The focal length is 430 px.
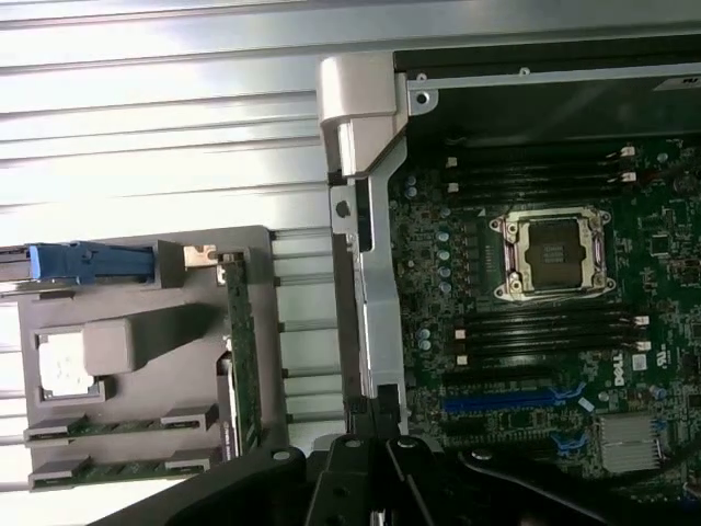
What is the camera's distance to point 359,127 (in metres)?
0.21

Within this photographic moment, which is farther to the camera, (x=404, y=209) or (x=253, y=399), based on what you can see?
(x=404, y=209)

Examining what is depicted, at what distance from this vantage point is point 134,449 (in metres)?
0.36

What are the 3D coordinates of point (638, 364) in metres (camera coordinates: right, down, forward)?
(0.241, 0.080, 0.356)

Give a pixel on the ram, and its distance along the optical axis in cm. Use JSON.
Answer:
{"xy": [122, 429], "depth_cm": 35.5}

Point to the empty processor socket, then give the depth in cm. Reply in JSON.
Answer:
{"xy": [553, 255], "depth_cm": 35.4}

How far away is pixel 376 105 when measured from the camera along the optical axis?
8.04 inches

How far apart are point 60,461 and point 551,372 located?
0.42 m

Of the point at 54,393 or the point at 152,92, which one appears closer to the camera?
the point at 54,393

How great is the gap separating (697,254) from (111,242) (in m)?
0.49

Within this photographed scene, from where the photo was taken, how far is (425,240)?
1.165ft

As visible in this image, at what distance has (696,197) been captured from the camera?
359mm

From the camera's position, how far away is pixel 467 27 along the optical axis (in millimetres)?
370

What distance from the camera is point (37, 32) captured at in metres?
0.37

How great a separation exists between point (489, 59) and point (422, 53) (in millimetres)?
32

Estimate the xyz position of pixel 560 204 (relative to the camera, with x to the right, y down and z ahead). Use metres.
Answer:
(0.175, -0.053, 0.355)

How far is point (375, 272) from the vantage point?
218mm

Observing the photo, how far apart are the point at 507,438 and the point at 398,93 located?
0.954 feet
